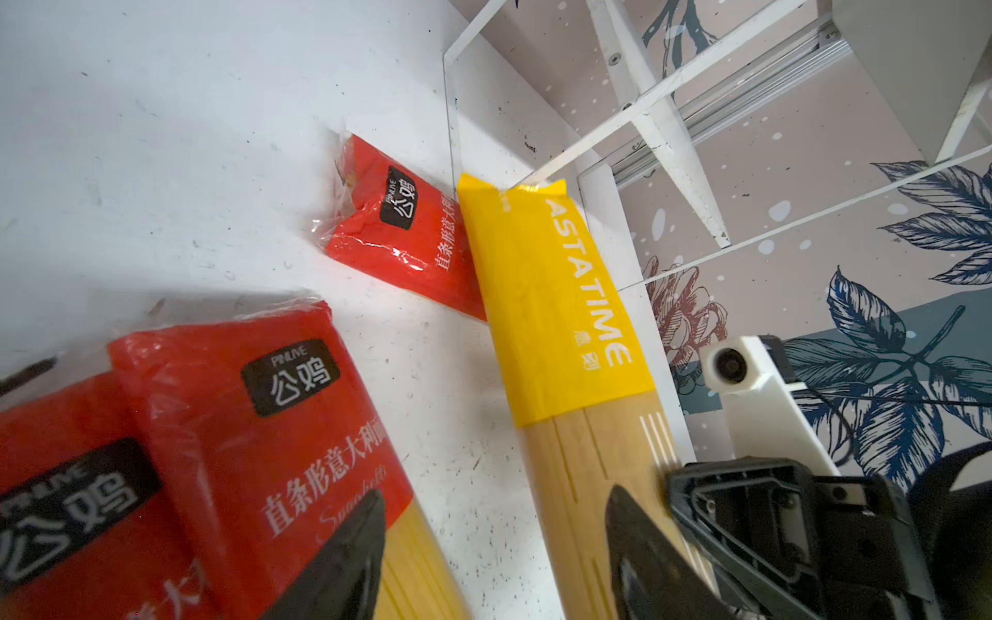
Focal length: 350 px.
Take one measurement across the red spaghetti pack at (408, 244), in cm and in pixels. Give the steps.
True size ≈ 7.1 cm
Edges: (392, 283), (433, 187)
Size in pixels = √((433 - 392)² + (283 - 187)²) = 104 px
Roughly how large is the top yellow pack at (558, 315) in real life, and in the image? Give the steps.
True size ≈ 14.5 cm
Edges: (522, 187), (584, 406)
Size in pixels = √((584 - 522)² + (406 - 187)²) = 228 px
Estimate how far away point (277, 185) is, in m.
0.20
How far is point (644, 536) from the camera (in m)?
0.07
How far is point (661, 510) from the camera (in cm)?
16.5
